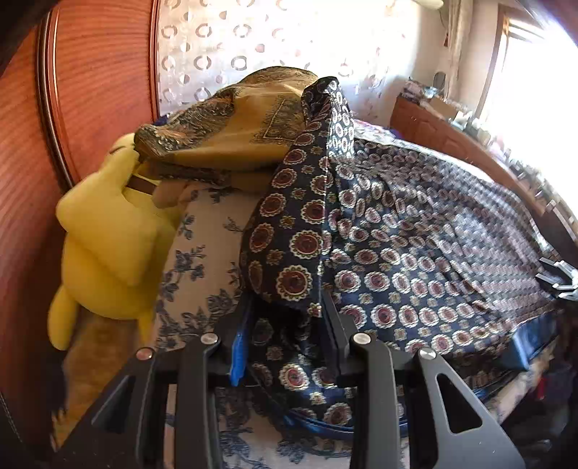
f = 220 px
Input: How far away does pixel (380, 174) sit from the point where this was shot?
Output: It's about 0.214 m away.
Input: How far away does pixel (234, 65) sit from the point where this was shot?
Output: It's about 1.366 m away.
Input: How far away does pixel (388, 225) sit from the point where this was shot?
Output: It's about 0.171 m away.
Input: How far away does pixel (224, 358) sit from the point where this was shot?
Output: It's about 0.068 m away.
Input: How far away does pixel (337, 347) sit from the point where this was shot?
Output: It's about 0.072 m away.
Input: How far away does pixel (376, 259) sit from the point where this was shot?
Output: It's about 0.144 m away.
